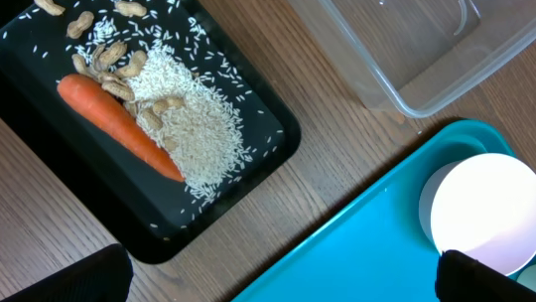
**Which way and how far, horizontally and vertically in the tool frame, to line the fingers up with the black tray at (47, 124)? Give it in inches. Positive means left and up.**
[8.7, -1.5]

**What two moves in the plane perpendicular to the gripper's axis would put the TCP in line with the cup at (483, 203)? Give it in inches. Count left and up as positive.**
[-8.1, -4.9]

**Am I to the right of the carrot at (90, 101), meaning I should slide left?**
yep

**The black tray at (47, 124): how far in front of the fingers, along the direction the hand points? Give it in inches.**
8.1

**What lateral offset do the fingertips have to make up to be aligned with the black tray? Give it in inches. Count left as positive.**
8.7

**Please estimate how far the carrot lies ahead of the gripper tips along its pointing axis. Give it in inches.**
7.8

